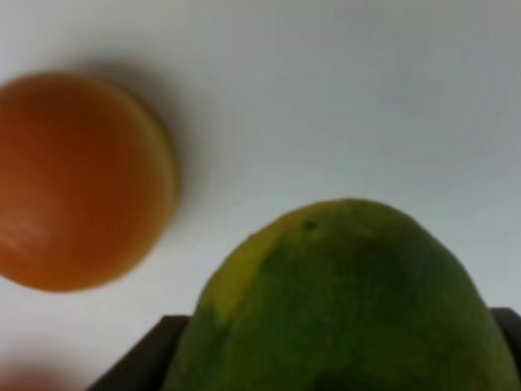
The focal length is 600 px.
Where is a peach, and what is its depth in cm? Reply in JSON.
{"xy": [80, 182], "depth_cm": 16.6}
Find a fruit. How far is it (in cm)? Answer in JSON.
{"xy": [342, 326], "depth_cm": 8.2}
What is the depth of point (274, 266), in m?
0.090
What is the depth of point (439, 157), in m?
0.205
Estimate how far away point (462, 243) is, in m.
0.212
